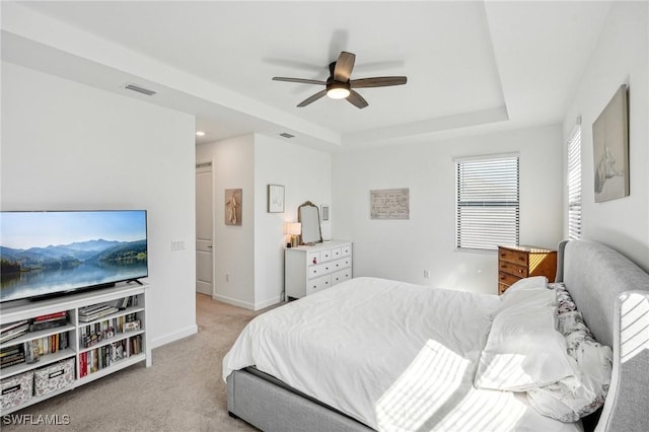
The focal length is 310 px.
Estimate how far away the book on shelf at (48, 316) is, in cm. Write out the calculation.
Edges: (33, 318), (67, 314)
True size ~ 25.8 cm
Size in the image = sqrt((67 - 33)**2 + (318 - 314)**2) = 34 px
Depth = focal length * true size / size in the image = 310 * 25.8 / 34 = 235.2 cm
